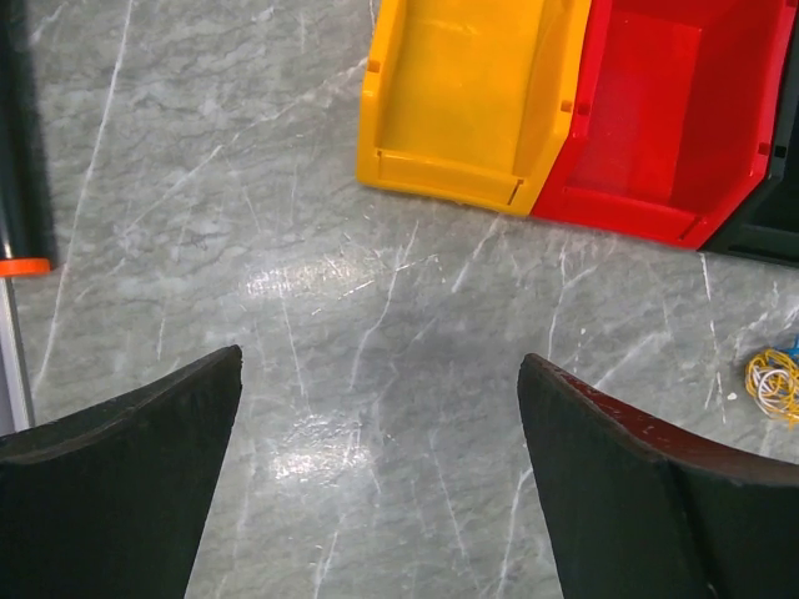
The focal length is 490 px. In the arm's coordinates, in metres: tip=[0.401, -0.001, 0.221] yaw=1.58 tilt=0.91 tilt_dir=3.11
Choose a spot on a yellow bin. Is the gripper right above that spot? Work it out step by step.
Yellow bin: at (467, 94)
Spot straight below the gripper: (376, 334)
Gap right in the picture: about 0.064 m
Gap up in the picture: about 0.175 m
Picture right, in the arm's axes = (cos(yaw), sin(yaw)) = (cos(1.58), sin(1.58)) = (-0.009, 1.000)
Picture up, in the arm's axes = (-sin(yaw), cos(yaw)) = (-1.000, -0.009)
Move = gap right * picture right + gap up * picture up = 0.064 * (-0.009, 1.000) + 0.175 * (-1.000, -0.009) = (-0.176, 0.062) m
Target = tip + move = (0.401, -0.001) + (-0.176, 0.062) = (0.225, 0.061) m
Distance to move = sqrt((-0.176)^2 + 0.062^2) = 0.187 m
Lined up (within 0.02 m)? 0.187 >= 0.02, so no
